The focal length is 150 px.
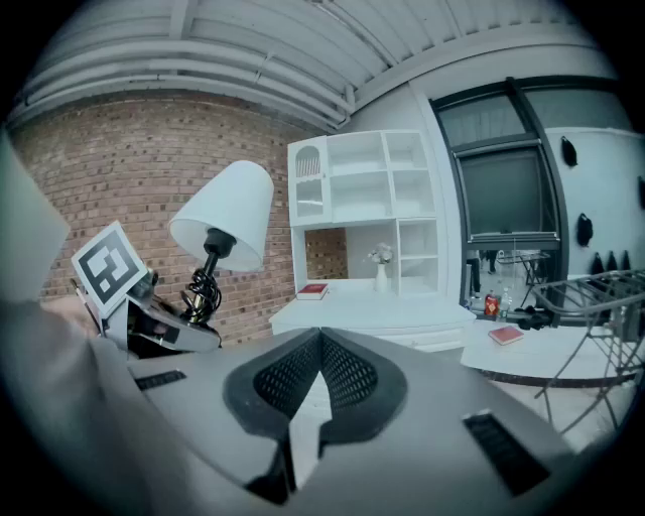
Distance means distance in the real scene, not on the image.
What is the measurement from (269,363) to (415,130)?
136.0 cm

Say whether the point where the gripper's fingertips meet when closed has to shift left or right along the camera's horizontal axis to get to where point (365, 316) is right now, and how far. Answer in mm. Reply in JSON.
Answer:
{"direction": "right", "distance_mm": 207}

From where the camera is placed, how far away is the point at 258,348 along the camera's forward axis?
7.4 cm

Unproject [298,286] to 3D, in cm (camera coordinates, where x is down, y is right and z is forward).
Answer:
(22.0, -18.6, 107.5)

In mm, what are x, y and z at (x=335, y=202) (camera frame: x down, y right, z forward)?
(-419, 81, 1134)

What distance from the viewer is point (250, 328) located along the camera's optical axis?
1044mm

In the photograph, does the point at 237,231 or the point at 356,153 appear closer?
the point at 237,231

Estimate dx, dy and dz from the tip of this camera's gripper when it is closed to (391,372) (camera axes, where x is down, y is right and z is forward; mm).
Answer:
(-3, 36, -54)

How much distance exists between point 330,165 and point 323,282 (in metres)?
0.892

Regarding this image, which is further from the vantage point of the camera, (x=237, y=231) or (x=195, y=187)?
(x=195, y=187)

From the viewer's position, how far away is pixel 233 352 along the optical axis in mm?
66

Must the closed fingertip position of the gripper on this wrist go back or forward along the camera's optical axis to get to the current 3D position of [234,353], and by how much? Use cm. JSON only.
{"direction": "back", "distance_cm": 4.1}

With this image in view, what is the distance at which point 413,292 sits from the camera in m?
0.913

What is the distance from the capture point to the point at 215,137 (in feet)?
2.722

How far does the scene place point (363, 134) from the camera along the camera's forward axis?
0.877 meters

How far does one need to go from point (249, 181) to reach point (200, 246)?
0.472 ft

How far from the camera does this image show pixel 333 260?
161.6 centimetres

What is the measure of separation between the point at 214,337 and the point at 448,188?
143.2cm

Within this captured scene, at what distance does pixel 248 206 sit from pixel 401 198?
119.0 centimetres

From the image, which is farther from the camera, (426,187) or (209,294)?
(426,187)

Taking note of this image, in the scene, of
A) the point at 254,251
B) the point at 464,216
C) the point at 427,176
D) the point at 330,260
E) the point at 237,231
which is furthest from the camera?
the point at 330,260

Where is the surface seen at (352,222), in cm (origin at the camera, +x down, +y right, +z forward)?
(-22.6, 18.3, 98.7)

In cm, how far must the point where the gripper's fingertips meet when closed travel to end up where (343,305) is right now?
80.2

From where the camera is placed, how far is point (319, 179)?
0.945 m

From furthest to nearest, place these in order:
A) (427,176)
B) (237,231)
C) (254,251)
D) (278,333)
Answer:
1. (427,176)
2. (278,333)
3. (254,251)
4. (237,231)

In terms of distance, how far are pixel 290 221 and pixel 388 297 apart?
32.39 inches

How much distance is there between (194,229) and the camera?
195 millimetres
